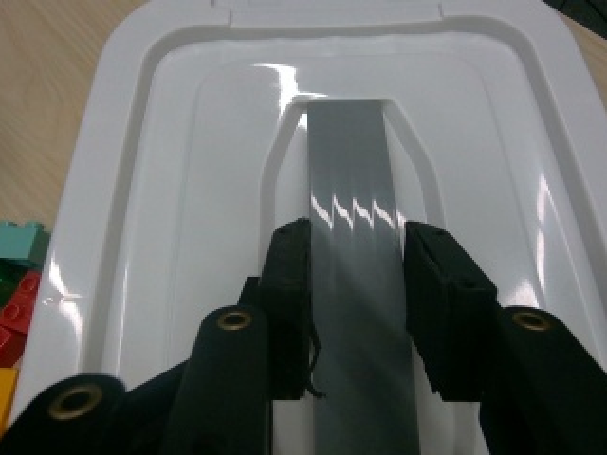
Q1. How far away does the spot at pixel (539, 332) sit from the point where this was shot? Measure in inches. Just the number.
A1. 2.5

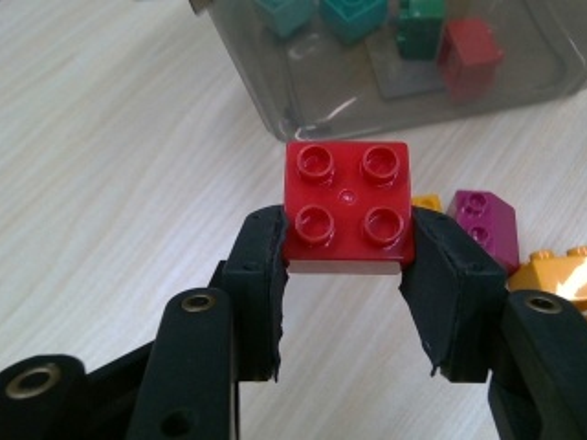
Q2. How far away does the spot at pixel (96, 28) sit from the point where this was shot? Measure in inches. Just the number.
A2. 12.4

